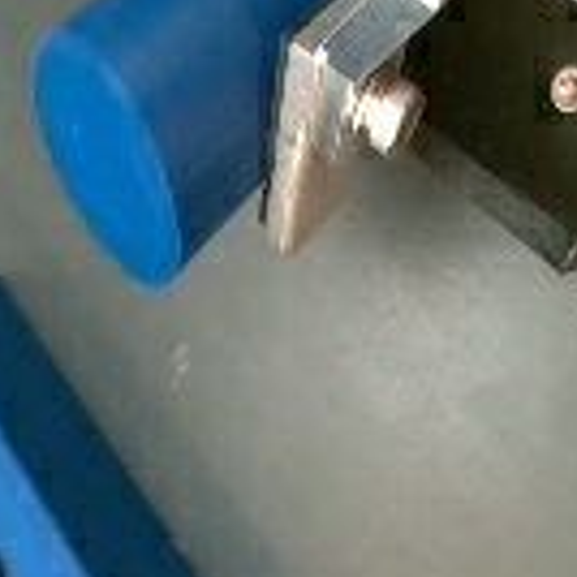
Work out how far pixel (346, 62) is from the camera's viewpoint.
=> Close to 10.9 centimetres.
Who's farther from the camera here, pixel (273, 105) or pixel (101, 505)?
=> Pixel (101, 505), it's more distant.
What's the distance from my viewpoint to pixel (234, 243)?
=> That's 25.9 centimetres.
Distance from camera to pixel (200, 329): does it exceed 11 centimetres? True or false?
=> true
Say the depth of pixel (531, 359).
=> 22.0 centimetres from the camera.
